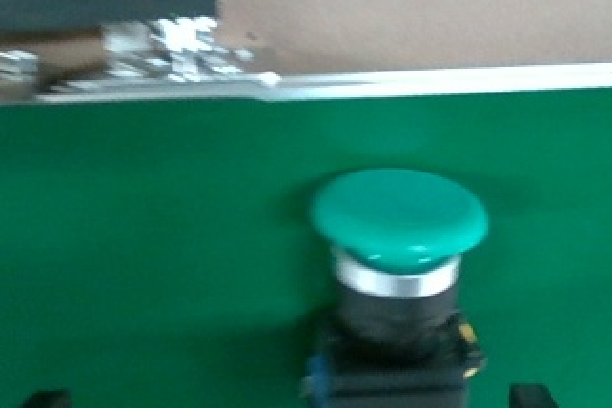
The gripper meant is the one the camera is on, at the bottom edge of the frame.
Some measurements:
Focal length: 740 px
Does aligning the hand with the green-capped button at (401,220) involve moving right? yes
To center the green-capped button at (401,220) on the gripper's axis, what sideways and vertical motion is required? Move 1.0 in right and 1.5 in up.
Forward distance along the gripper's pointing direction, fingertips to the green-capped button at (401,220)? Roughly 0.5 in ahead of the tips.
